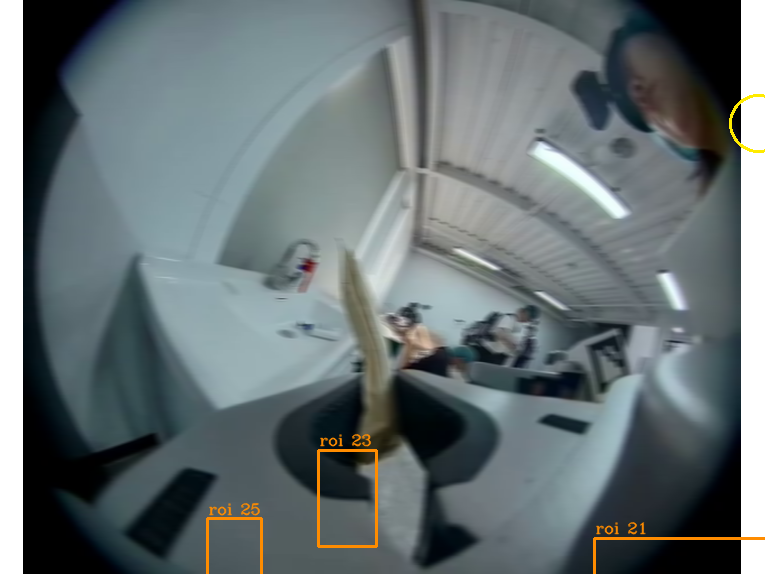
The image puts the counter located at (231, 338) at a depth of 29.0 cm.
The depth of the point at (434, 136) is 141.3 cm.
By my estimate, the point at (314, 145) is 70.6 cm from the camera.
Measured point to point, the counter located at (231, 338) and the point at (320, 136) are 102.1 cm apart.
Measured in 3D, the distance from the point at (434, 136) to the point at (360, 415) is 223.8 cm.
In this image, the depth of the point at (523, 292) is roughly 390.4 cm.
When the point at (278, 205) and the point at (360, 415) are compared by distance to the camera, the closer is the point at (360, 415).
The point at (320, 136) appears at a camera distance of 70.5 cm.
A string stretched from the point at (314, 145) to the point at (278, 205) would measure 38.3 cm.
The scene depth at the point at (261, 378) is 25.4 cm.
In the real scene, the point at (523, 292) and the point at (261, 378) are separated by 553.2 cm, point to point.
